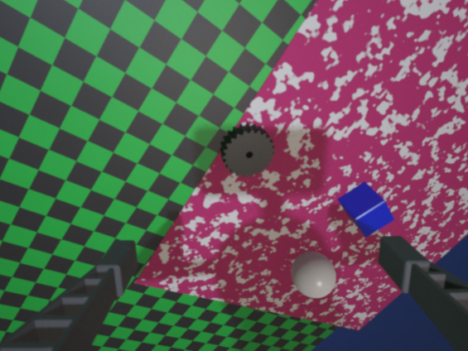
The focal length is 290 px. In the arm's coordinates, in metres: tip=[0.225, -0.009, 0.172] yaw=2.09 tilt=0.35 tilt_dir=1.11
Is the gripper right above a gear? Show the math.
Gear: pixel (243, 144)
Going straight down, the gripper lands at: (217, 144)
Offset right in the picture ≈ 0.017 m
Offset up in the picture ≈ 0.006 m
Picture right, in the arm's axes = (cos(yaw), sin(yaw)) = (cos(2.09), sin(2.09)) = (-0.496, 0.868)
Picture up, in the arm's axes = (-sin(yaw), cos(yaw)) = (-0.868, -0.496)
Move = offset right × picture right + offset up × picture up = 0.017 × (-0.496, 0.868) + 0.006 × (-0.868, -0.496) = (-0.014, 0.012) m
New position = tip + move = (0.225, -0.009) + (-0.014, 0.012) = (0.211, 0.003) m
Length of the move = √((-0.014)² + 0.012²) = 0.018 m
Lined up (within 0.02 m)? 0.018 < 0.02, so yes
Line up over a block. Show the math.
Block: pixel (366, 209)
Going straight down, the gripper lands at: (217, 144)
Offset right in the picture ≈ 0.122 m
Offset up in the picture ≈ -0.064 m
Picture right, in the arm's axes = (cos(yaw), sin(yaw)) = (cos(2.09), sin(2.09)) = (-0.496, 0.868)
Picture up, in the arm's axes = (-sin(yaw), cos(yaw)) = (-0.868, -0.496)
Move = offset right × picture right + offset up × picture up = 0.122 × (-0.496, 0.868) + (-0.064) × (-0.868, -0.496) = (-0.005, 0.138) m
New position = tip + move = (0.225, -0.009) + (-0.005, 0.138) = (0.220, 0.129) m
Length of the move = √((-0.005)² + 0.138²) = 0.138 m
Lined up before moving (within 0.02 m)? 0.138 ≥ 0.02, so no
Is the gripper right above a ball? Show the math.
Ball: pixel (313, 274)
Going straight down, the gripper lands at: (217, 144)
Offset right in the picture ≈ 0.078 m
Offset up in the picture ≈ -0.129 m
Picture right, in the arm's axes = (cos(yaw), sin(yaw)) = (cos(2.09), sin(2.09)) = (-0.496, 0.868)
Picture up, in the arm's axes = (-sin(yaw), cos(yaw)) = (-0.868, -0.496)
Move = offset right × picture right + offset up × picture up = 0.078 × (-0.496, 0.868) + (-0.129) × (-0.868, -0.496) = (0.073, 0.132) m
New position = tip + move = (0.225, -0.009) + (0.073, 0.132) = (0.298, 0.123) m
Length of the move = √(0.073² + 0.132²) = 0.151 m
Lined up (within 0.02 m)? 0.151 ≥ 0.02, so no
